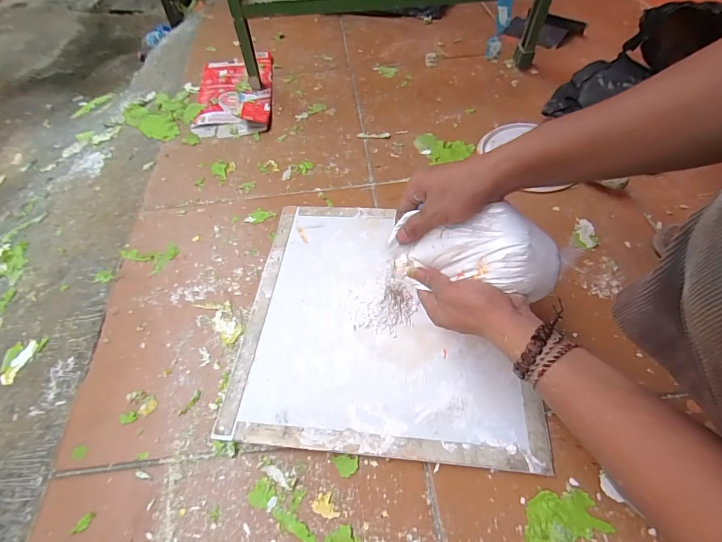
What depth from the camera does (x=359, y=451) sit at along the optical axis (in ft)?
1.307

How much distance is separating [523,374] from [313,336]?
0.251 metres

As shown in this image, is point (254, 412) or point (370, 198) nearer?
point (254, 412)

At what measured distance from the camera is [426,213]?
37.2 cm

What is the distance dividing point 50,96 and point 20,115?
0.124 metres

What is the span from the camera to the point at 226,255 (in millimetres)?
576

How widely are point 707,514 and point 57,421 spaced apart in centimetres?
60.4

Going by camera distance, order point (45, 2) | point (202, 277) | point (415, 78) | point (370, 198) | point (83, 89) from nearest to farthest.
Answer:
point (202, 277) → point (370, 198) → point (415, 78) → point (83, 89) → point (45, 2)

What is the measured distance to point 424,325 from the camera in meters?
0.479

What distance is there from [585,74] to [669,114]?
1.910 feet

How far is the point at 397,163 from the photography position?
681 mm

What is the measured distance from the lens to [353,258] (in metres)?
0.551

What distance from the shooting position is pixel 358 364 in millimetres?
454

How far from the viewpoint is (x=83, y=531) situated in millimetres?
379

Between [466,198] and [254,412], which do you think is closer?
[466,198]

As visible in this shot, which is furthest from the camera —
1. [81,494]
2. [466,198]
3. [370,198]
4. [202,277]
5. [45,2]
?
[45,2]

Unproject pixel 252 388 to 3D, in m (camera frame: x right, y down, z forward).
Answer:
(-0.126, 0.137, 0.445)

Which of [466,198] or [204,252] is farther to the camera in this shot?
[204,252]

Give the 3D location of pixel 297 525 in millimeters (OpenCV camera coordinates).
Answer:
(-61, 247, 371)

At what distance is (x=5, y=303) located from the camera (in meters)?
0.636

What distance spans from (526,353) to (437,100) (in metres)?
0.639

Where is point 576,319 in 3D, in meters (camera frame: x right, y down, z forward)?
(0.274, 0.062, 0.485)

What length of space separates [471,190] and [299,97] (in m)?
0.611
